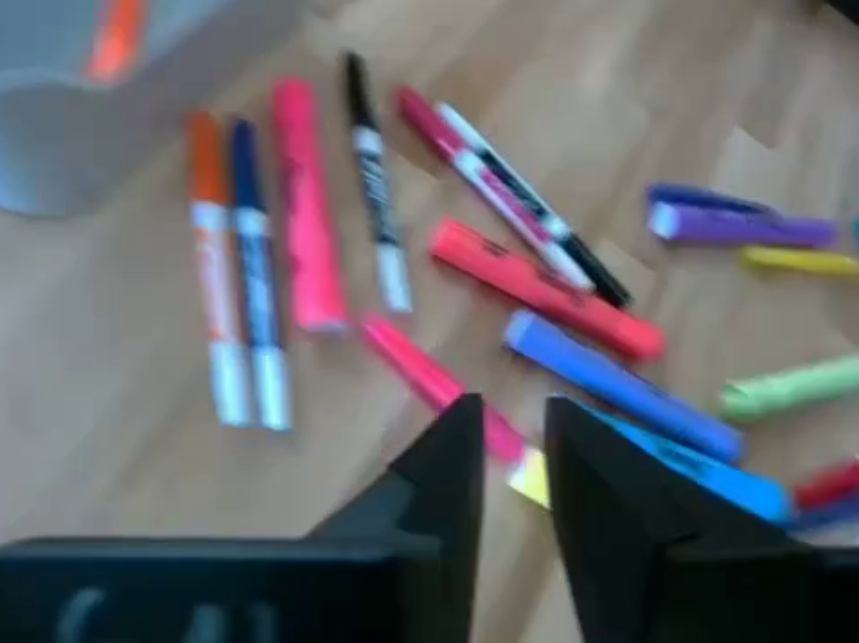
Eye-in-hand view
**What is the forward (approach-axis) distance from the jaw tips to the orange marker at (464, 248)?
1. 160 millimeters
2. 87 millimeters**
1.

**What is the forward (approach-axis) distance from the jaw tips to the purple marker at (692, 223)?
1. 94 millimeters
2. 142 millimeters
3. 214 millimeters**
3.

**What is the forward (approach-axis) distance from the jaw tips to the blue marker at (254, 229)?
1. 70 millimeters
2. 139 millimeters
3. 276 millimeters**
2.

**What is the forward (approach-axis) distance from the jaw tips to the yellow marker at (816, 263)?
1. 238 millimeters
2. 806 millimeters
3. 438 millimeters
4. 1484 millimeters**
1.

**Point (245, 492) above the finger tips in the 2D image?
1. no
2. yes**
1.

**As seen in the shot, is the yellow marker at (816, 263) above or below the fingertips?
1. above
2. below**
1.

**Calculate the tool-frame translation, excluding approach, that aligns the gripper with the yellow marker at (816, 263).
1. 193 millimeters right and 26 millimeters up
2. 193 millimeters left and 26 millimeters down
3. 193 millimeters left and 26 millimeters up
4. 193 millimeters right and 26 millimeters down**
4.

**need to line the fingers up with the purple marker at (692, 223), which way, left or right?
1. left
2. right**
2.

